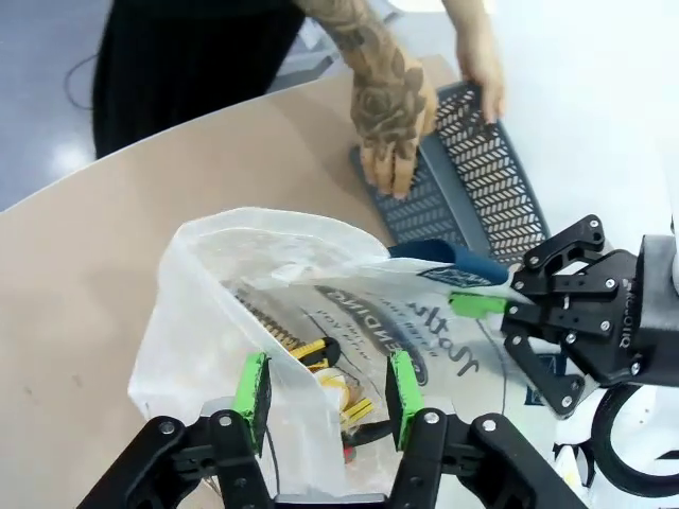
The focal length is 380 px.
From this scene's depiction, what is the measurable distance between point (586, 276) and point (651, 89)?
1118mm

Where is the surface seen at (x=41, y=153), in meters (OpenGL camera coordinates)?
(-1.021, 0.366, -1.009)

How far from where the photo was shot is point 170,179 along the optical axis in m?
0.394

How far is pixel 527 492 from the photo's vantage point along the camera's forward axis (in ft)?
0.242

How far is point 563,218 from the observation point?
1233 mm

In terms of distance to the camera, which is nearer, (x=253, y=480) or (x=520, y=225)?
(x=253, y=480)

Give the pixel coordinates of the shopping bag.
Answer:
(266, 276)

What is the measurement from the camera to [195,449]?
9.4 centimetres

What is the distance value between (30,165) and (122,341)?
1.121 metres

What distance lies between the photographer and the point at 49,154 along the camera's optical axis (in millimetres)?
1023

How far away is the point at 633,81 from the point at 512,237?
2.657 feet

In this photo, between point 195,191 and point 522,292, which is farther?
point 195,191

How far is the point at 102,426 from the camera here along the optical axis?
31.4cm

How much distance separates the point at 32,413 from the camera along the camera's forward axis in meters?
0.275

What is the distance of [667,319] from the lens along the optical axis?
12.7cm

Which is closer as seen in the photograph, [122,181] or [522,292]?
[522,292]

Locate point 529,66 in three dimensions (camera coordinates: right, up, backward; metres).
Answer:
(0.635, 0.645, -1.065)

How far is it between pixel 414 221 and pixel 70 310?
40.5 cm
